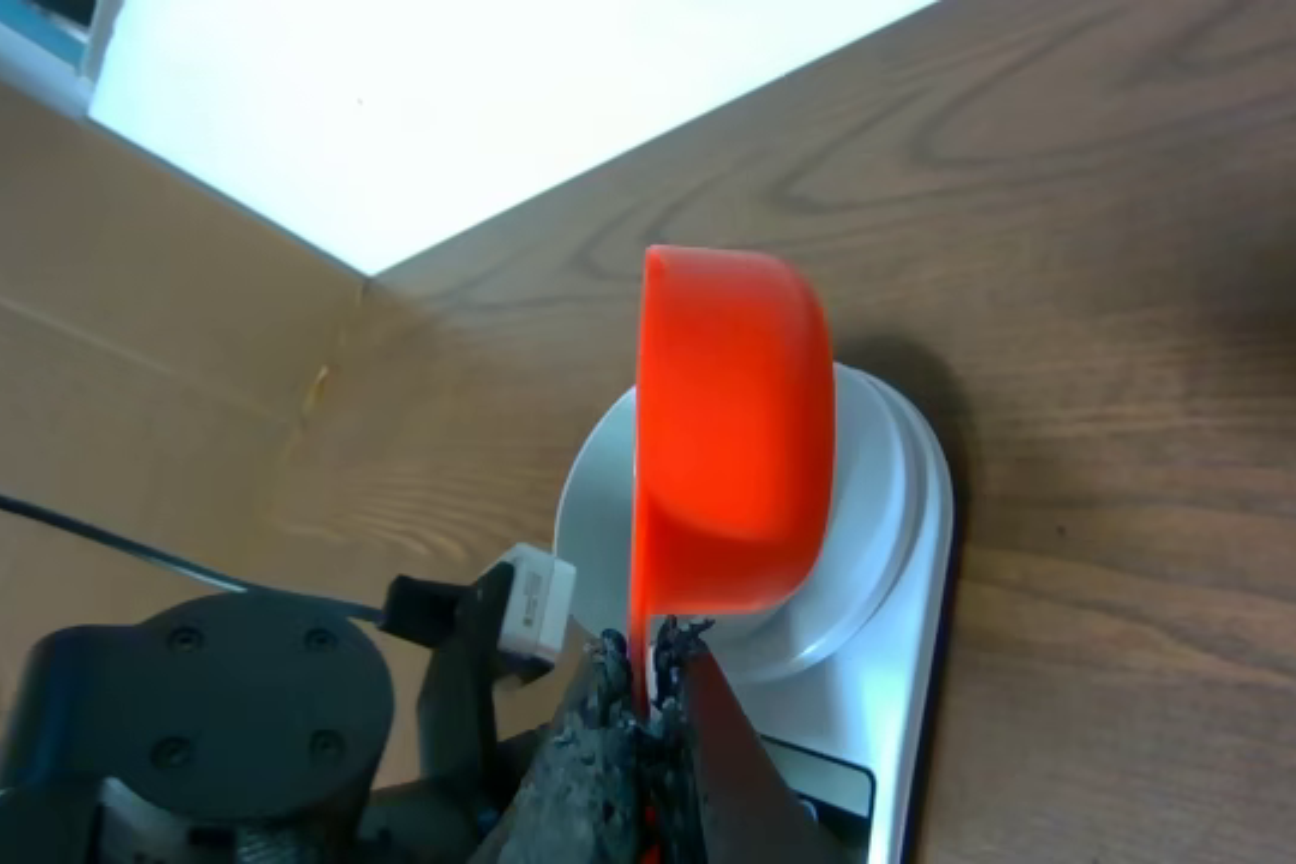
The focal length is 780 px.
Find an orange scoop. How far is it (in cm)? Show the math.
Location: (733, 433)
Edges: (636, 458), (832, 466)
Size in pixels = √((832 − 636)² + (466 − 458)²) = 196 px
Physical size ≈ 2.4 cm
Depth = focal length × physical size / size in pixels = 780 × 2.4 / 196 = 9.6 cm
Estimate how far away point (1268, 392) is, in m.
0.243
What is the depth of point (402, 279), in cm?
93.4
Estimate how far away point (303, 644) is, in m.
0.169
